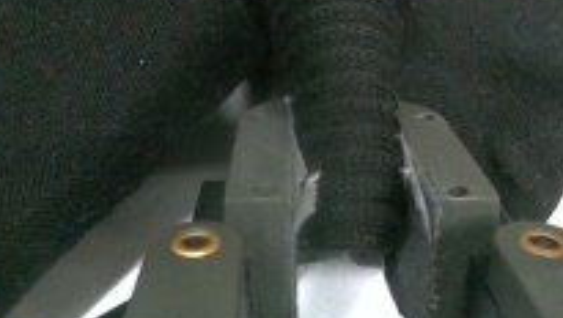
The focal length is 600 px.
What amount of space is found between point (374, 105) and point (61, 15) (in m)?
0.058

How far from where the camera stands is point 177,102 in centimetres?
10.7

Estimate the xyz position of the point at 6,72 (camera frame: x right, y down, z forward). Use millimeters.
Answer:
(-47, -15, 101)

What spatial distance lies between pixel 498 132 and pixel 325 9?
0.144 ft

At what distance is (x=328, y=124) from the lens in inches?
3.45

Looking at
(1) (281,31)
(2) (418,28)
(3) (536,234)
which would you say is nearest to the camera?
(3) (536,234)

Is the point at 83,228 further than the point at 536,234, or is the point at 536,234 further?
the point at 83,228

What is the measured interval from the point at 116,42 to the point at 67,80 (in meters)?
0.011

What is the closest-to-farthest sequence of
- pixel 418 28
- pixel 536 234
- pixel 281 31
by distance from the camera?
pixel 536 234 < pixel 281 31 < pixel 418 28

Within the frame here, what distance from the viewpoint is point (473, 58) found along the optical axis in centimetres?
11.3

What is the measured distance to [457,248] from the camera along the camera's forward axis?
0.074 m

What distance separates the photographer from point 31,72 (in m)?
0.102

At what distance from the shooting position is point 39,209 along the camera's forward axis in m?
0.100

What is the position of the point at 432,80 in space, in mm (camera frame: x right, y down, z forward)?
(29, -15, 112)

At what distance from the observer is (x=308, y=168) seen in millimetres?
88

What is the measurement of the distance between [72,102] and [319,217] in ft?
0.156

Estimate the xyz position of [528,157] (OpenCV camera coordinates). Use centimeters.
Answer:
(4.5, 0.0, 11.0)

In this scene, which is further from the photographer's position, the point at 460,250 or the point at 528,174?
the point at 528,174

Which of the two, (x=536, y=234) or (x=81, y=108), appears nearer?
(x=536, y=234)

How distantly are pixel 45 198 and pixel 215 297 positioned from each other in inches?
2.04

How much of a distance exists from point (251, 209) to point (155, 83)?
4.2cm

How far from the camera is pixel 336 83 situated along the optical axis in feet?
0.289

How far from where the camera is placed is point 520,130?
0.365ft
